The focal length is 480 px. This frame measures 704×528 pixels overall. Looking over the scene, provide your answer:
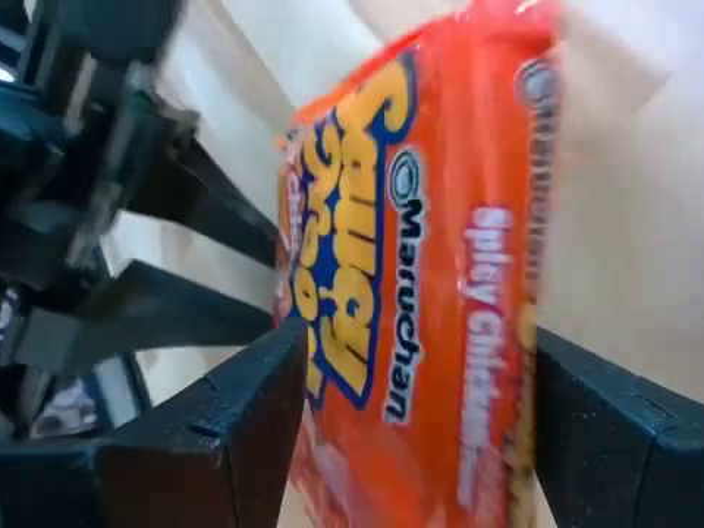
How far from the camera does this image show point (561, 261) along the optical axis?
0.13 meters

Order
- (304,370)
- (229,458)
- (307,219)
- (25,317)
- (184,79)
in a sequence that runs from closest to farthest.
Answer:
(229,458)
(304,370)
(307,219)
(25,317)
(184,79)

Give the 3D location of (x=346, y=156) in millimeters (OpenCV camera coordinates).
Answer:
(-1, -26, 115)

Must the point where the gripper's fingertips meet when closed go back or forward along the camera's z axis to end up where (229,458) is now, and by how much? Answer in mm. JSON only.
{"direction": "back", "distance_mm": 47}

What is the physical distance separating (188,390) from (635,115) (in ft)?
0.39

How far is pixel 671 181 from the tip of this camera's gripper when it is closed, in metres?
0.07

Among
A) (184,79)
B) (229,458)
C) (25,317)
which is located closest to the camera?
(229,458)

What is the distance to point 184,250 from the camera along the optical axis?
26.2 cm

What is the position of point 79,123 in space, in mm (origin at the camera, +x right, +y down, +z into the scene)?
(-81, -42, 143)

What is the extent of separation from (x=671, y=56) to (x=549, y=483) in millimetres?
102

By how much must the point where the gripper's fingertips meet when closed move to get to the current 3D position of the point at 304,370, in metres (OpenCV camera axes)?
(-0.024, 0.004, -0.009)

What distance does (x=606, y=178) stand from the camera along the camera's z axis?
12.0 cm

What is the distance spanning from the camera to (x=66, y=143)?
139mm

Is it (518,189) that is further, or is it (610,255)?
(610,255)

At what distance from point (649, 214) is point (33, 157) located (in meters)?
0.16

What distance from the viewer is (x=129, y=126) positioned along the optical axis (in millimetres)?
147

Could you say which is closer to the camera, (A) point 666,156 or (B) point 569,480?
(B) point 569,480

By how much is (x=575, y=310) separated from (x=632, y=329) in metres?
0.01

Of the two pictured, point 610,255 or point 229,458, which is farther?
point 610,255

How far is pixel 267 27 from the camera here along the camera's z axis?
21.8 cm

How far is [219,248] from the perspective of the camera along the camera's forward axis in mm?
239

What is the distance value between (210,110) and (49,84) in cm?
11.1

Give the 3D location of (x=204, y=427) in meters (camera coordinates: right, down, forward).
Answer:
(-0.019, 0.021, 0.061)

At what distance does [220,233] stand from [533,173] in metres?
0.12

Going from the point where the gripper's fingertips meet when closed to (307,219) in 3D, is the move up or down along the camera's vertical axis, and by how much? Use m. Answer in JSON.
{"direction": "up", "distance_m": 0.031}

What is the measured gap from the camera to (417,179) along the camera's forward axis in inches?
3.61

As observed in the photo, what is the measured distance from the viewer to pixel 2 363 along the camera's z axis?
15.7cm
